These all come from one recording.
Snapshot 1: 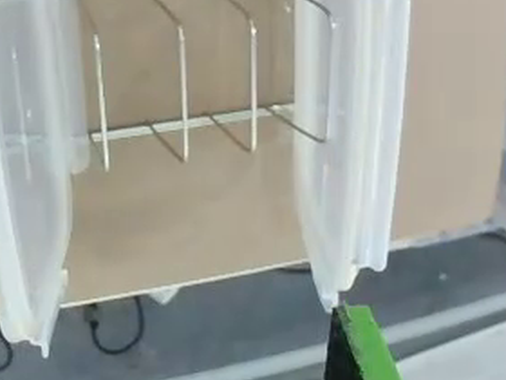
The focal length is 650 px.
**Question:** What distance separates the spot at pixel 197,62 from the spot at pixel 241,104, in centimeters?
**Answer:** 4.0

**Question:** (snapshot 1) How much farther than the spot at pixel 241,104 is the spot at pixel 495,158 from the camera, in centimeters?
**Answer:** 8.9

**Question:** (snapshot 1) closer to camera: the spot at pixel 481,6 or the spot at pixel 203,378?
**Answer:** spot at pixel 481,6

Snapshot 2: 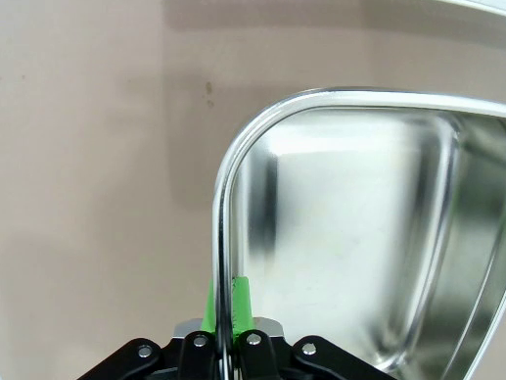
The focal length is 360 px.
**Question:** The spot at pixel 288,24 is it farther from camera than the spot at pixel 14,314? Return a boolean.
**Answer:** False

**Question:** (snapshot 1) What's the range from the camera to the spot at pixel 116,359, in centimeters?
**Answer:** 157.5

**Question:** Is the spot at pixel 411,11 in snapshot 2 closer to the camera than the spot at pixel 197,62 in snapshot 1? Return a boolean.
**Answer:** True

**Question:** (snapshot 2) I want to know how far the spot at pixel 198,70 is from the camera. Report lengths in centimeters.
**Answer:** 29.9

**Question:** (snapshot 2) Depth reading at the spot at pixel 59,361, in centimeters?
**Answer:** 35.5

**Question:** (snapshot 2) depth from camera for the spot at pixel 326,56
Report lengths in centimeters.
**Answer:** 30.0

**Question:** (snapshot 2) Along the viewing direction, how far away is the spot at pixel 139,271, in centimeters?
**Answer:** 33.4

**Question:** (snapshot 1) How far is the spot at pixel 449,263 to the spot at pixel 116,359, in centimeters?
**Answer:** 95.5

